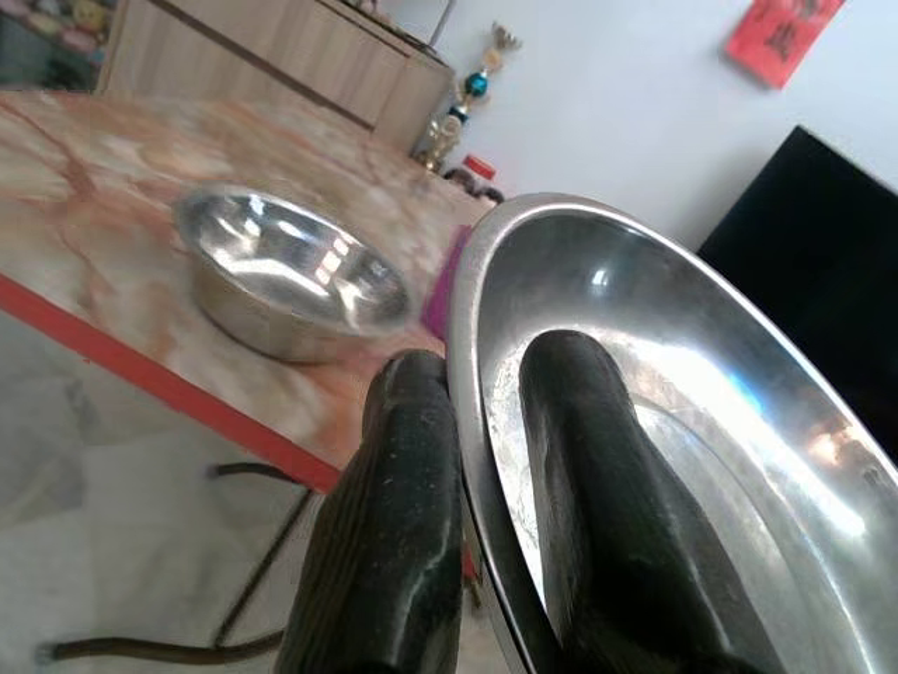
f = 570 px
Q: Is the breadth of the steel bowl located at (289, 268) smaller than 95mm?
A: no
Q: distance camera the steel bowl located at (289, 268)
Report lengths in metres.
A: about 0.378m
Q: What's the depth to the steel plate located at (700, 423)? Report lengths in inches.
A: about 7.6in
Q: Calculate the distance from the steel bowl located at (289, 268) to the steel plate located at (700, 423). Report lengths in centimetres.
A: about 27.8cm
